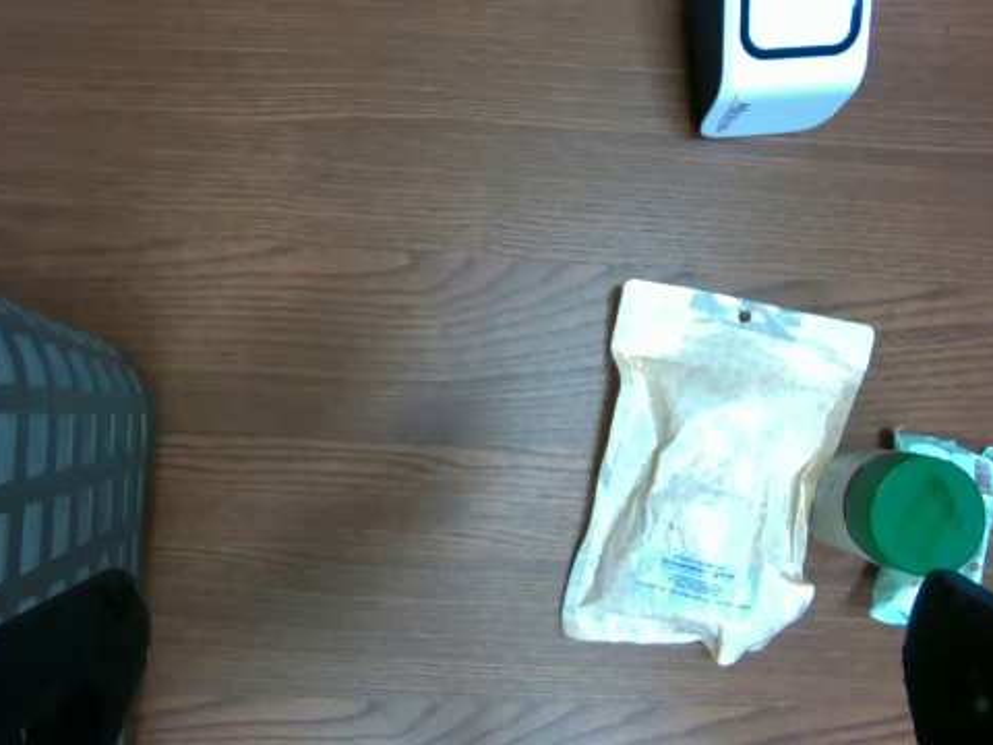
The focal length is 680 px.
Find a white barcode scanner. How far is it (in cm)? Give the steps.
Pixel: (778, 50)
Endpoints: (691, 69), (863, 69)
Apparent size = 863 − 691 = 172 px
True size ≈ 9.9 cm
Distance = focal length × true size ÷ apparent size = 680 × 9.9 ÷ 172 = 39.1 cm
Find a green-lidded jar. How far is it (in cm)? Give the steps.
Pixel: (896, 499)
Endpoints: (884, 566), (916, 454)
Apparent size = √((916 − 884)² + (566 − 454)²) = 116 px
True size ≈ 6.3 cm
Distance = focal length × true size ÷ apparent size = 680 × 6.3 ÷ 116 = 36.9 cm
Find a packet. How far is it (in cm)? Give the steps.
Pixel: (741, 371)
Endpoints: (682, 642), (750, 303)
Apparent size = √((750 − 682)² + (642 − 303)²) = 346 px
True size ≈ 21.7 cm
Distance = focal length × true size ÷ apparent size = 680 × 21.7 ÷ 346 = 42.6 cm
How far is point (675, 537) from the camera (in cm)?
40.9
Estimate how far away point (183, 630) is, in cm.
41.4
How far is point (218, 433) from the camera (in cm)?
41.9
